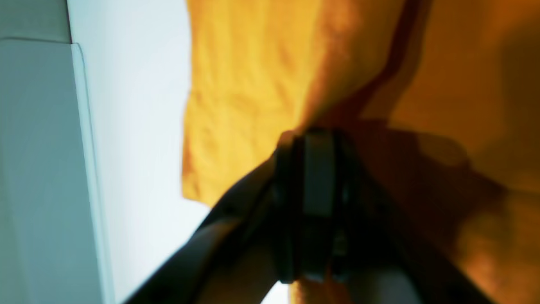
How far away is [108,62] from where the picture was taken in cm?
42.7

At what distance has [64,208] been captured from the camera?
593 mm

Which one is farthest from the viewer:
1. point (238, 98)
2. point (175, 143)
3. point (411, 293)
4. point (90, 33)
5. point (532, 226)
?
point (90, 33)

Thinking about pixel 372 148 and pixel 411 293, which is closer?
pixel 411 293

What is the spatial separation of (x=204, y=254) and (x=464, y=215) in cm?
10.1

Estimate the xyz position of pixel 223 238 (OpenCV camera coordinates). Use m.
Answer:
(-0.009, 0.018, 0.075)

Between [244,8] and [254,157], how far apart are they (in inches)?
3.57

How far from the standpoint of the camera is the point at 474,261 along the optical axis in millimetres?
119

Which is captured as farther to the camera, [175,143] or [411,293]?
[175,143]

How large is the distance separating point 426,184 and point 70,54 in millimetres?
573

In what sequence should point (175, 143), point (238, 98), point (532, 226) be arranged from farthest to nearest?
point (175, 143) → point (238, 98) → point (532, 226)

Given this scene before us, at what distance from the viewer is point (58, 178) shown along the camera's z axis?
0.580m

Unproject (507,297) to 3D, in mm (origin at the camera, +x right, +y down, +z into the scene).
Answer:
(84, 51, 112)

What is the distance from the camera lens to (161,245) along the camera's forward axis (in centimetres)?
42.7

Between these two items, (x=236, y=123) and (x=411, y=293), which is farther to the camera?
(x=236, y=123)

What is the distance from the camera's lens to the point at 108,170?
534 mm

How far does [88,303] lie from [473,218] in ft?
2.278

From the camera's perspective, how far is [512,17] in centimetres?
10.5

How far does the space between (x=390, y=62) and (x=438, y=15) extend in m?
0.024

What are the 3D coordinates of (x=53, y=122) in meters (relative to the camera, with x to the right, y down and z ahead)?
(-0.320, -0.043, 0.563)

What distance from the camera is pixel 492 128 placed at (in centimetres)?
11.5

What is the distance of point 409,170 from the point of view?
12.8cm

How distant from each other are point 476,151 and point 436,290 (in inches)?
3.22
